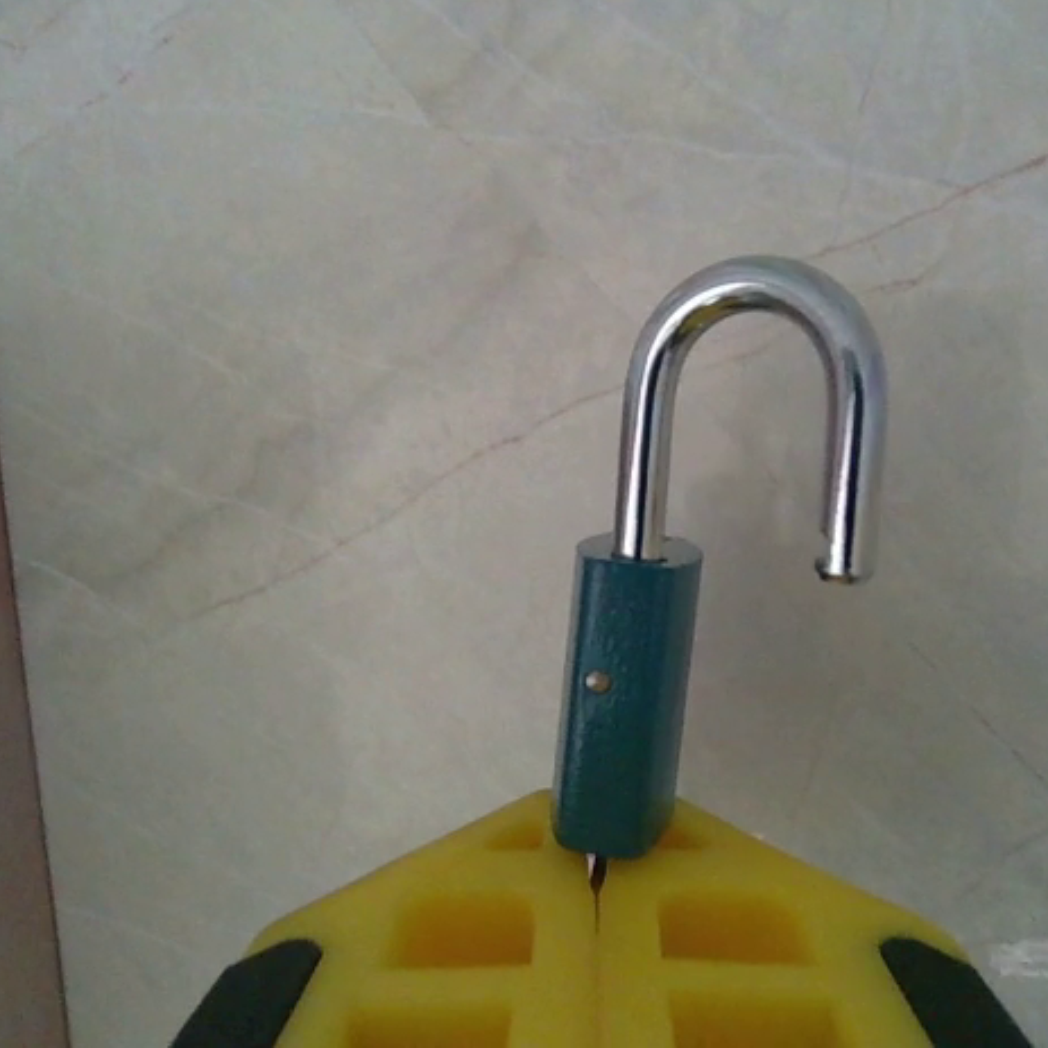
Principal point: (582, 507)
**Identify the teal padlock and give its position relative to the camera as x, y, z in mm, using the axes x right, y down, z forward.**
(4, 6, 71)

